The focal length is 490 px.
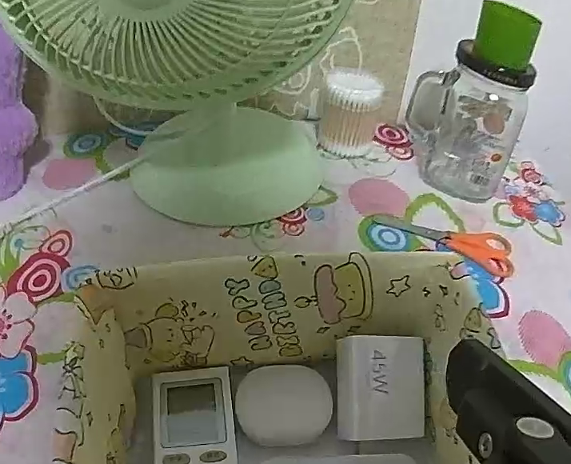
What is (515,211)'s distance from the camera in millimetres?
457

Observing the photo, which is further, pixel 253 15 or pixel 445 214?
pixel 445 214

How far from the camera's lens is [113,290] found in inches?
8.85

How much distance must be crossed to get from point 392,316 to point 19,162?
0.366 meters

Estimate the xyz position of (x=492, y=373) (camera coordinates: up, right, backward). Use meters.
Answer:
(-0.028, 0.045, -0.096)

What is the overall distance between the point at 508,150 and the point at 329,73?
0.598 ft

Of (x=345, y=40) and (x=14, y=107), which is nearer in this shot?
(x=14, y=107)

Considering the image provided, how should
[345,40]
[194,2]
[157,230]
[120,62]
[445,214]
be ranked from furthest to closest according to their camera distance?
[345,40]
[445,214]
[157,230]
[120,62]
[194,2]

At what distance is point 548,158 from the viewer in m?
0.619

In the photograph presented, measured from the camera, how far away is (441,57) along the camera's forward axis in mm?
512

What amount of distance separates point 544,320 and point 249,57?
293 mm

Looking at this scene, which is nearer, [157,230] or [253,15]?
[253,15]

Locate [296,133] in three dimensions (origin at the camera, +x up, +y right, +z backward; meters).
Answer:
(0.097, 0.011, -0.476)

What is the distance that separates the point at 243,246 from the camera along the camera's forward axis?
1.252ft

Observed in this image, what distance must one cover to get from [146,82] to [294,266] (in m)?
0.147

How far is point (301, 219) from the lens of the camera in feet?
1.347

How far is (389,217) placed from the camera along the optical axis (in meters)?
0.424

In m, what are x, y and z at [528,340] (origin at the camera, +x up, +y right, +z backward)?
(-0.073, 0.187, -0.337)

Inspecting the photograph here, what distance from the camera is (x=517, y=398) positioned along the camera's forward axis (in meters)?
0.087

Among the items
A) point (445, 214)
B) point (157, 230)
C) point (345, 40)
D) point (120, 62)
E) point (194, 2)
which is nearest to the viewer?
point (194, 2)

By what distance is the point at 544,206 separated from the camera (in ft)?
1.551

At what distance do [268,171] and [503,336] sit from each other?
0.235m

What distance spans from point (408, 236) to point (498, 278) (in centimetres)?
8.4
